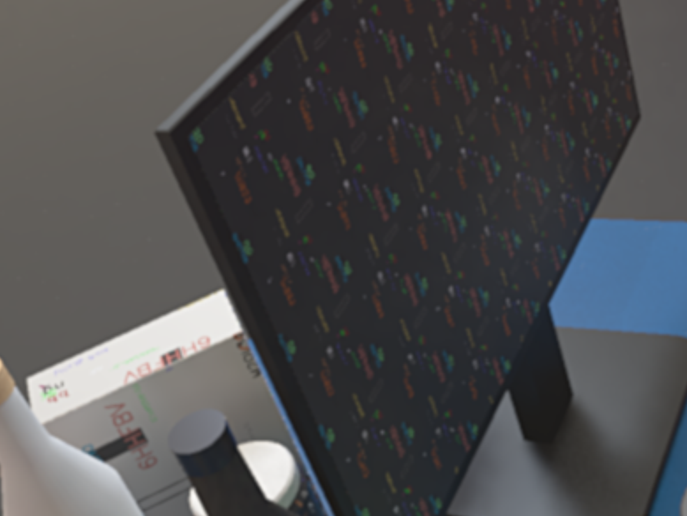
Depth-wise, how much farther is point (x=87, y=357) than the monitor at (x=444, y=204)? Use millimetres. Digits only.
149
Tell me the distance from the camera to point (x=550, y=384). Use millimetres. Digits only.
894
From the camera's point of view, how much farther is point (x=558, y=409) than point (x=271, y=64)? Use millimetres. Digits only.
358
Report the depth value at point (x=232, y=276). Use millimetres. Digits only.
540
Tell me the distance from the viewpoint to point (x=173, y=322). Use millimetres. Digits only.
861
